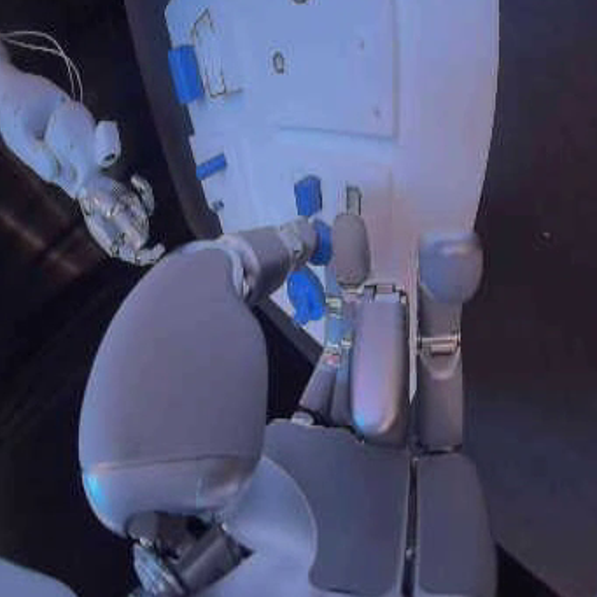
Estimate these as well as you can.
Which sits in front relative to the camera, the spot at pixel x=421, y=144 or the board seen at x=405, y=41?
the board seen at x=405, y=41
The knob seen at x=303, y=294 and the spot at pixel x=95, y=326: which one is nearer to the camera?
the knob seen at x=303, y=294
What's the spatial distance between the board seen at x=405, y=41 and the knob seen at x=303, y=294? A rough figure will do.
196mm
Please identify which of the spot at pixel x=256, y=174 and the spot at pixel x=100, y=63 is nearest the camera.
the spot at pixel x=256, y=174
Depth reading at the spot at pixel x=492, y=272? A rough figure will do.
112mm
